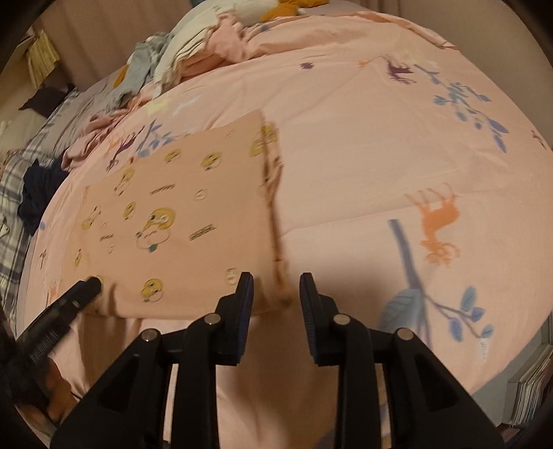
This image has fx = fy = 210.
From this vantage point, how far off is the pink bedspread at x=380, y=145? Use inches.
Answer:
Around 7.6 in.
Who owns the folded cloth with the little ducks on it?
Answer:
Can't tell from the photo.
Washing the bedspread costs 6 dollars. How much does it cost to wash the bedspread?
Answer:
It costs 6 dollars to wash the bedspread.
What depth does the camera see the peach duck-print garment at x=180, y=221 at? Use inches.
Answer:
7.6 in or so.
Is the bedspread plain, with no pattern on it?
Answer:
No, it is printed with deer and blue leafy branches.
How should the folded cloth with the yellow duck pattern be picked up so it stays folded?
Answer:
Grip all the layers together at a folded edge and lift it slowly.
